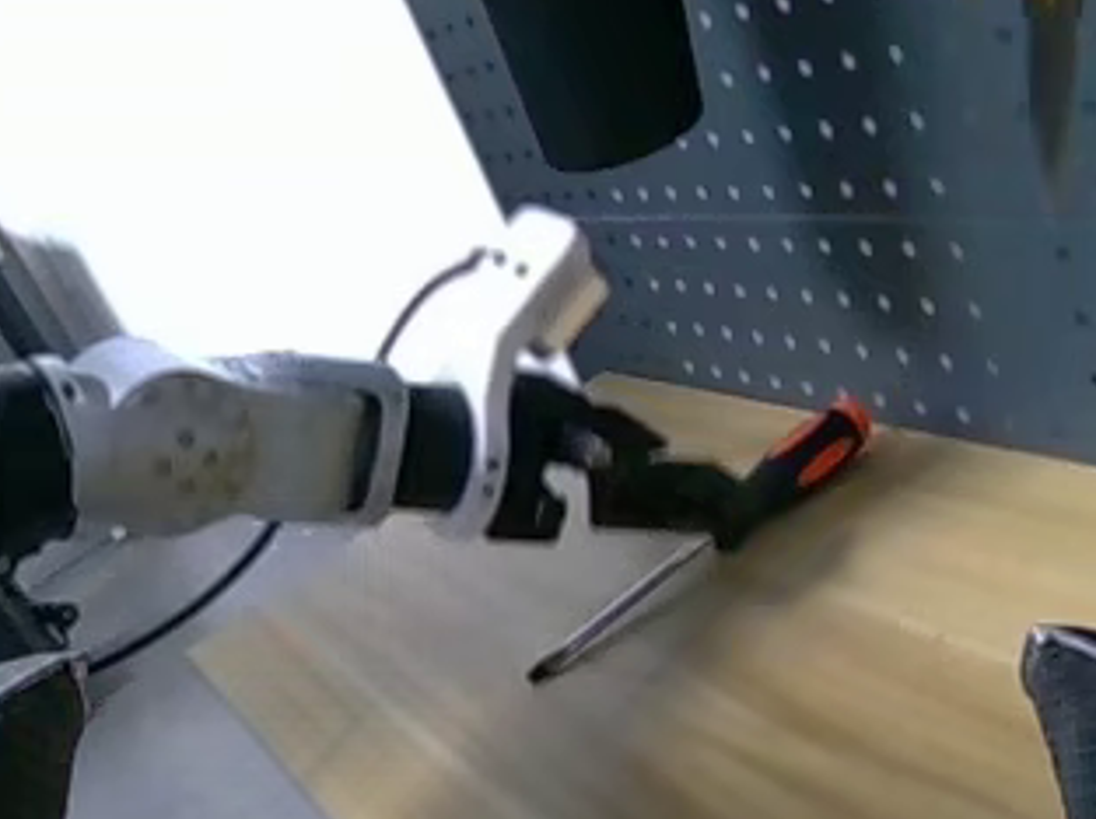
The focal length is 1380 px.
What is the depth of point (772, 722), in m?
0.467
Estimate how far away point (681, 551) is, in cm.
58.9
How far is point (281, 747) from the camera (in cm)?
62.6
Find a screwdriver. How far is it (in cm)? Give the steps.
Pixel: (828, 439)
Endpoints: (530, 681), (866, 412)
Size in pixels = √((866 − 530)² + (681 − 412)²) = 430 px
Real size ≈ 18.3 cm
Depth = focal length × real size / size in pixels = 1380 × 18.3 / 430 = 58.7 cm
